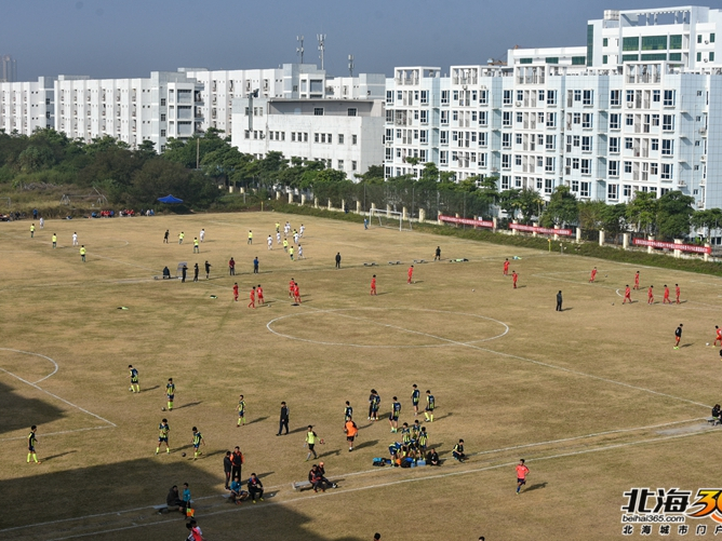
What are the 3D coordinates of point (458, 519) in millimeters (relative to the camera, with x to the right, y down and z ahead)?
(3061, 7814, 33206)

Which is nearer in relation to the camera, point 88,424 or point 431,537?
point 431,537

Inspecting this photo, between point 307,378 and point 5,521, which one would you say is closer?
point 5,521

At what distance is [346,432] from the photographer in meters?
41.2

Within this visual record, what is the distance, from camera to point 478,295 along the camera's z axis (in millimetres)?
75029

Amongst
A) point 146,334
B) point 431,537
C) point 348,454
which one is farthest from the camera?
point 146,334

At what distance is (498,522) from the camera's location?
33045 mm

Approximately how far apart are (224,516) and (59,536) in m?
5.12

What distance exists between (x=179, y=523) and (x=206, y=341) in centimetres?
2623

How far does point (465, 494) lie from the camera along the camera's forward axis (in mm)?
35705

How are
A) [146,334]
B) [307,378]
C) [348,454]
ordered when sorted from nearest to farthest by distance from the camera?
[348,454]
[307,378]
[146,334]

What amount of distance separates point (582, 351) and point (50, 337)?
2967cm

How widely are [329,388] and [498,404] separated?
8.01 metres

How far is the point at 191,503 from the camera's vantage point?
35.2 meters

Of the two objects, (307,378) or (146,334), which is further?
(146,334)

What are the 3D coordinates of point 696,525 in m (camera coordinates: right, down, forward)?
(10.38, 7.89, 32.80)

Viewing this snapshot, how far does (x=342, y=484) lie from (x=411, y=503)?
10.6 ft

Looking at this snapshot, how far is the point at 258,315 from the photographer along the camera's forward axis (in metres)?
66.7

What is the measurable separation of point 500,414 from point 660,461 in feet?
27.2

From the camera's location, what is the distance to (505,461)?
39447 mm

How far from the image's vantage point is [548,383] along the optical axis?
50651 mm

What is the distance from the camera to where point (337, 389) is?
49348mm

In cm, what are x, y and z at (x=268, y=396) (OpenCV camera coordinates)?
(-418, 572, 4805)
